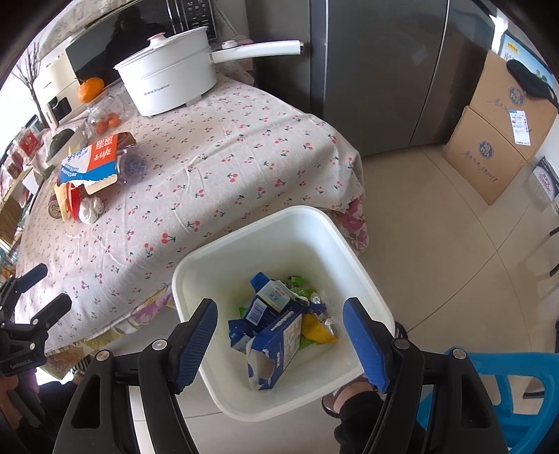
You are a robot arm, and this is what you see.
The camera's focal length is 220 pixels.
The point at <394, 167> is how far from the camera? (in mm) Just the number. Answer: 666
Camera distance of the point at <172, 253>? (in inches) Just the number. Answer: 9.4
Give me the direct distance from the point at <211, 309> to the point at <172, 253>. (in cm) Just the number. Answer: 16.8
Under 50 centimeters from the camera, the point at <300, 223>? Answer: Yes
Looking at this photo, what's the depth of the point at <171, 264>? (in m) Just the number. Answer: 0.252
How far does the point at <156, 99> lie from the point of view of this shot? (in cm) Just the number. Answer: 32.3
